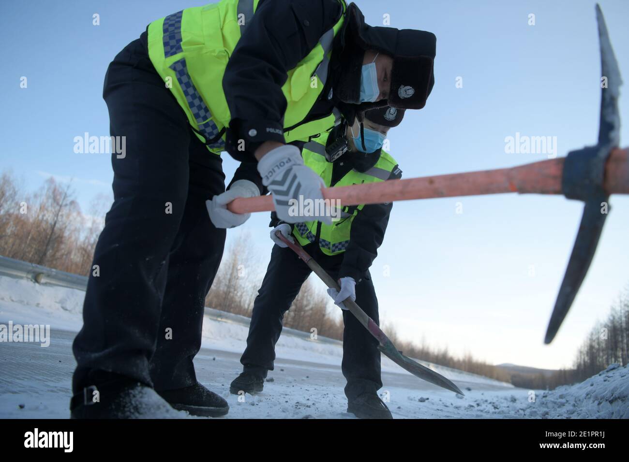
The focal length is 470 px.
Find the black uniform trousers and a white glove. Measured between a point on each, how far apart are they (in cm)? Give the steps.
Black uniform trousers: at (150, 238), depth ≈ 105.0 cm
White glove: at (292, 184), depth ≈ 111.5 cm
Difference in the image plane ≈ 33.9 cm
Depth difference = 111.5 − 105.0 = 6.5 cm
Distance = √(difference in the image plane² + depth difference²) = √(33.9² + 6.5²) = 34.5 cm
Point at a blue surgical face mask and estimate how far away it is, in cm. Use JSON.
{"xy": [369, 82], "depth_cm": 143.1}
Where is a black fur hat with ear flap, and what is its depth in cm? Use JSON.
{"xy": [385, 116], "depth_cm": 190.8}
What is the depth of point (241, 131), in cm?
108.2
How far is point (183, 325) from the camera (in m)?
1.331
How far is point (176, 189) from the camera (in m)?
1.121
